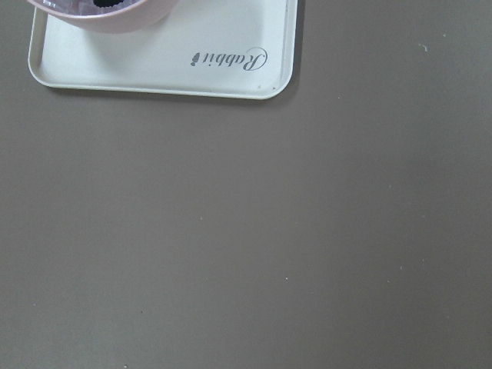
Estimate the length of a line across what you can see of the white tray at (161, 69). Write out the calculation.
Physical span ≈ 30.9 cm
Edges: (30, 49), (294, 49)
Span in pixels = 294 − 30 = 264 px
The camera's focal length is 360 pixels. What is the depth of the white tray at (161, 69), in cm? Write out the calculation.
Distance from the camera = focal length × physical span / span in pixels = 360 × 30.9 / 264 = 42.1 cm
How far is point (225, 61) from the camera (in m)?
0.406
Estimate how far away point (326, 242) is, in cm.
38.9
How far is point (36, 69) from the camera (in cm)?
41.9
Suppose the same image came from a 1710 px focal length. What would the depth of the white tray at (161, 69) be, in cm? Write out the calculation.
Distance from the camera = focal length × physical span / span in pixels = 1710 × 30.9 / 264 = 200.1 cm
